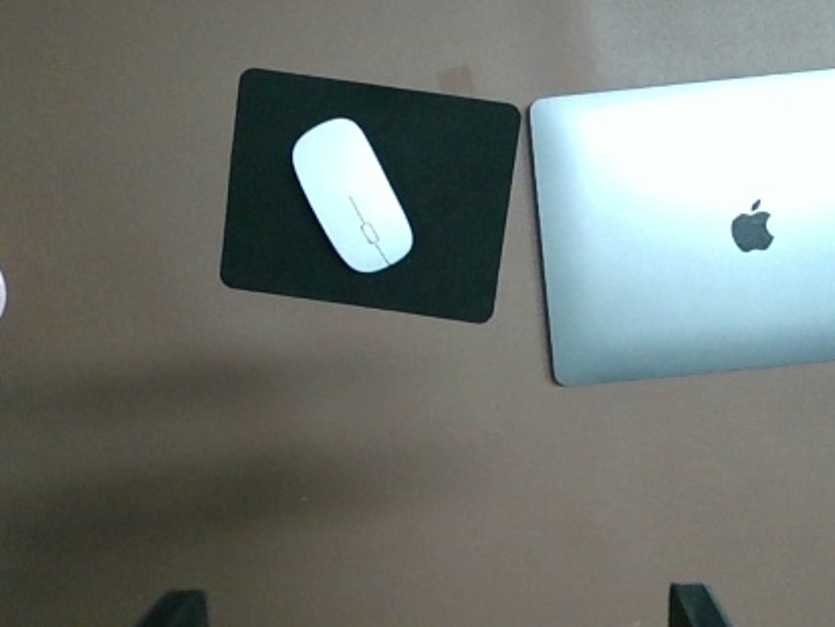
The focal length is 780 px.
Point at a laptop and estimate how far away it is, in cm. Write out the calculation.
Pixel: (735, 224)
Edge pixels: (739, 80), (767, 365)
Size in the image = √((767 − 739)² + (365 − 80)²) = 286 px
Actual size ≈ 20.8 cm
Distance from the camera = focal length × actual size / size in the image = 780 × 20.8 / 286 = 56.7 cm
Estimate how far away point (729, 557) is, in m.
0.607
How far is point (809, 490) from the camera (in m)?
0.599
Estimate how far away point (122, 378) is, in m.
0.596
